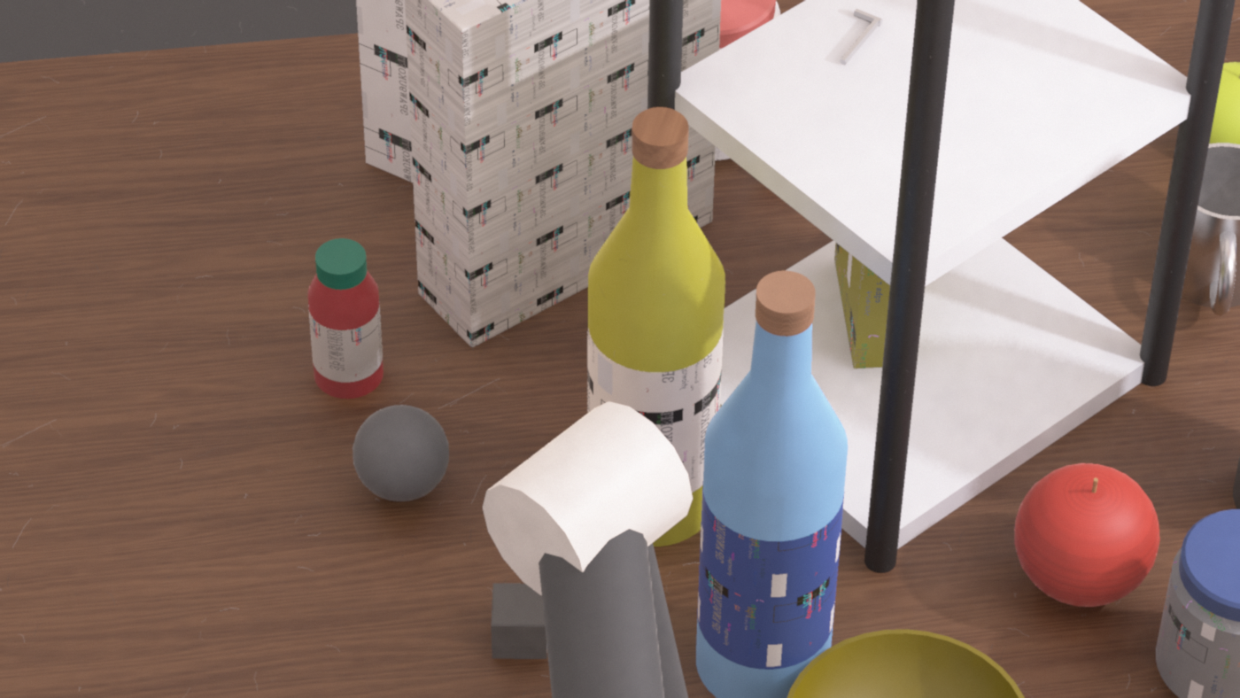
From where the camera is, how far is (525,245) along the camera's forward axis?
6.985 feet

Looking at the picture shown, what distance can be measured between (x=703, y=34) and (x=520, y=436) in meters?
0.266

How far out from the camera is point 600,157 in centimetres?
212.1

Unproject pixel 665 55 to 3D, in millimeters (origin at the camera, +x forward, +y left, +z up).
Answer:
(1948, -25, 163)

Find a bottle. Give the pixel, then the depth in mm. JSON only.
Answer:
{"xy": [660, 306], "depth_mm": 1912}

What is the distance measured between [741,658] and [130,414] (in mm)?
426

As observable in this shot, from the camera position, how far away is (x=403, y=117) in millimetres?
2219

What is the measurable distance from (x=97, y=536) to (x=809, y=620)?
43.2 centimetres

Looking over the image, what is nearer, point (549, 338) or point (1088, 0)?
point (549, 338)

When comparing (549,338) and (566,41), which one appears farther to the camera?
(549,338)

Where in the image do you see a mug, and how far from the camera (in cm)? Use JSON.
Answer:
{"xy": [1216, 234], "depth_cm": 214.4}

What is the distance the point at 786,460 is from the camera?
1.826 m

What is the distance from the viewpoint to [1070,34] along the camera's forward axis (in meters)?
2.006

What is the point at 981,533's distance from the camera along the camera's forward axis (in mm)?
2062

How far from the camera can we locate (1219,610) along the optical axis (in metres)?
1.909

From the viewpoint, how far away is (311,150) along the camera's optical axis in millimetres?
2279

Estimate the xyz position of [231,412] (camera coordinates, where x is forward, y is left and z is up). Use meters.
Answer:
(2.121, 0.235, -0.038)

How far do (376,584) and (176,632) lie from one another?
118 millimetres

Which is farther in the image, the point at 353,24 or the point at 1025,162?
the point at 353,24
